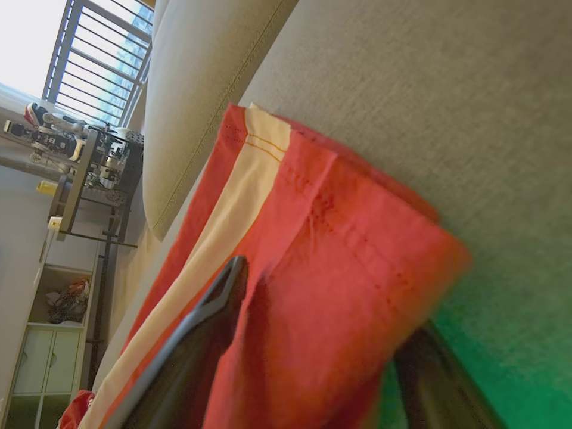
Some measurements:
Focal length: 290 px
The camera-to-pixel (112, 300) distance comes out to two hundred twenty-nine centimetres.
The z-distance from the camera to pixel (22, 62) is three hundred twelve centimetres.
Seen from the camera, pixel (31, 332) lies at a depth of one hundred eighty-three centimetres.
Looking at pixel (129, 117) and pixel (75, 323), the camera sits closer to pixel (75, 323).
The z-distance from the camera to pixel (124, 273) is two hundred twenty centimetres.
